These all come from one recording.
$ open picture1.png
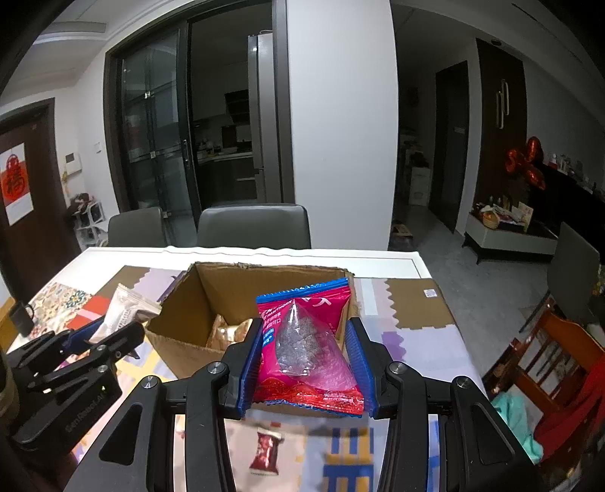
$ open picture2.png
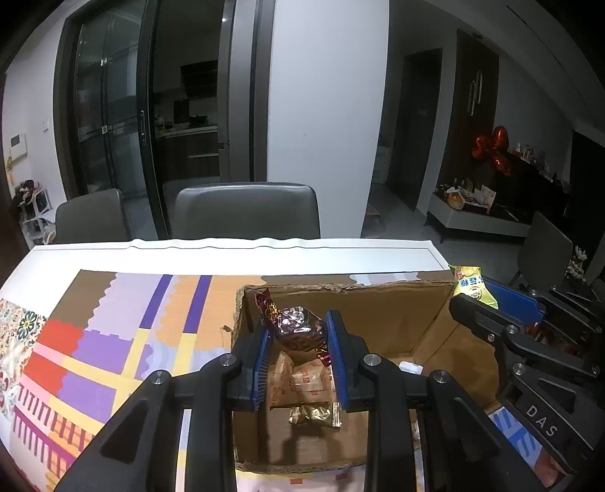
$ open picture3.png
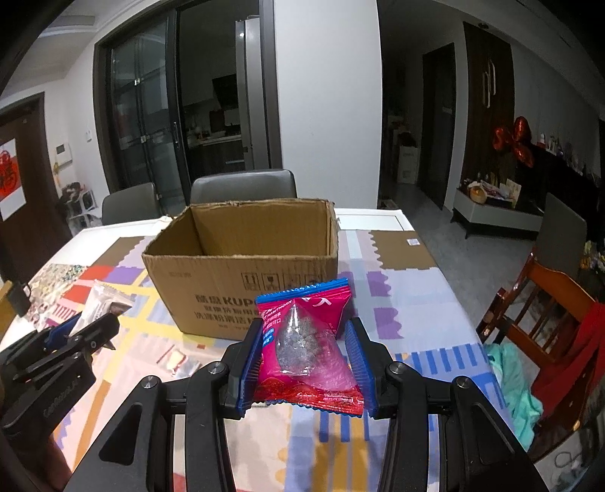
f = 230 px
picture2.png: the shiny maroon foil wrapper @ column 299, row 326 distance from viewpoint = 0.108 m.
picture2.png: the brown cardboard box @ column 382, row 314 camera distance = 0.227 m.
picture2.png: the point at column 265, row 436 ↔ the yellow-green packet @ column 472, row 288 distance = 0.246 m.
